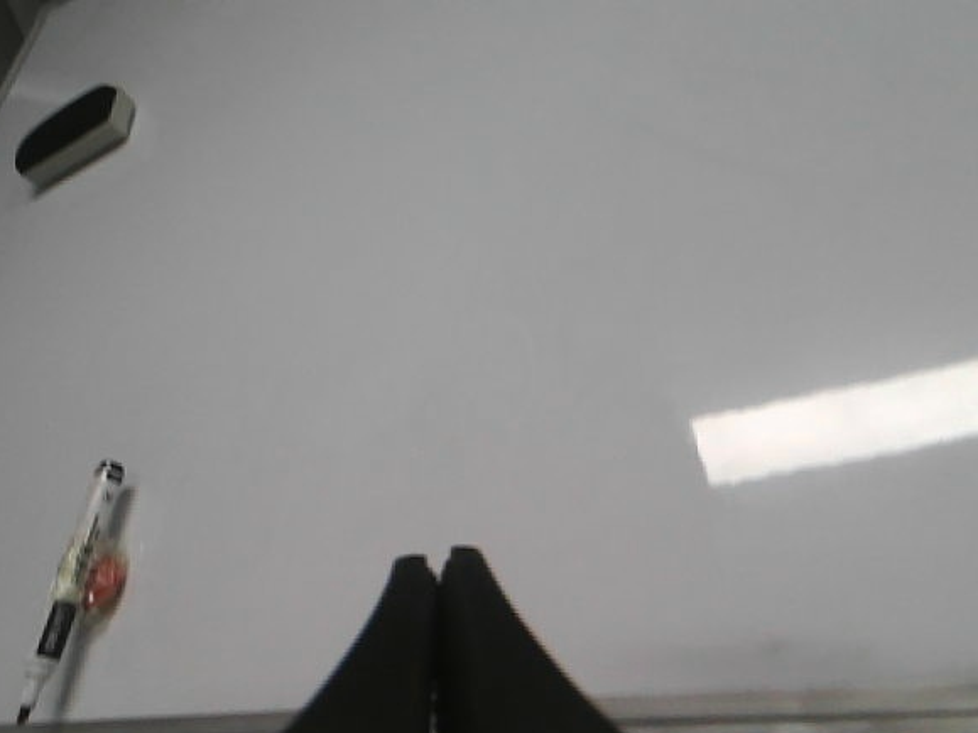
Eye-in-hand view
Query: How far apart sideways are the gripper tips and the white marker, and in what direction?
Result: Left 18.5 cm
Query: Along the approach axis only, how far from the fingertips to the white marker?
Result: 25.9 cm
